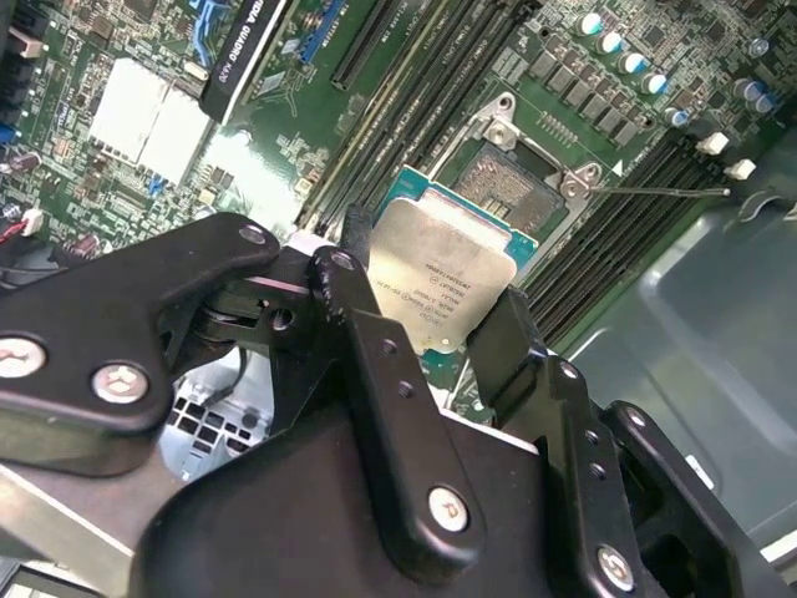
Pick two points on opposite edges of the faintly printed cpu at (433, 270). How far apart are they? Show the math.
Actual size ≈ 4.2 cm
Opposite edges: (373, 235), (492, 306)
Size in the image = √((492 − 373)² + (306 − 235)²) = 139 px
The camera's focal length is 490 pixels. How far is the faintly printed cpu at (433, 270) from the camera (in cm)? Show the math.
Distance from the camera = focal length × actual size / size in the image = 490 × 4.2 / 139 = 14.8 cm
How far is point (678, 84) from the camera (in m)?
0.225
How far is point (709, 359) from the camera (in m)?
0.211
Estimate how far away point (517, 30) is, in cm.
21.3
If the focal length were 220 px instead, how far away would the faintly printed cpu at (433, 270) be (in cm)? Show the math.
Distance from the camera = focal length × actual size / size in the image = 220 × 4.2 / 139 = 6.6 cm
